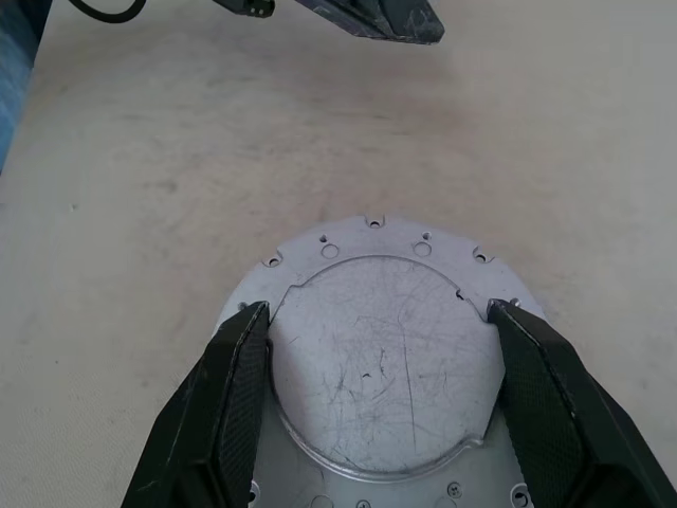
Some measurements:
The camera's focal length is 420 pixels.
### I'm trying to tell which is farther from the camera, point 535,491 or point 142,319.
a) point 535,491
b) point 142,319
b)

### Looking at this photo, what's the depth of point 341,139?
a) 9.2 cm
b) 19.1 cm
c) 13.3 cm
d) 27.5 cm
b)

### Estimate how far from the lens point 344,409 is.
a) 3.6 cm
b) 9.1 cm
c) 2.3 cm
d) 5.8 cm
b)

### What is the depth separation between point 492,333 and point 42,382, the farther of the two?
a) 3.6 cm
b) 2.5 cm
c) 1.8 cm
a)

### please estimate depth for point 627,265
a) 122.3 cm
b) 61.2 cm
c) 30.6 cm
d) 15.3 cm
d)

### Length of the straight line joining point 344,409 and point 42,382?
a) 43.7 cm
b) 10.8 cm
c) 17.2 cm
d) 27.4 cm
b)

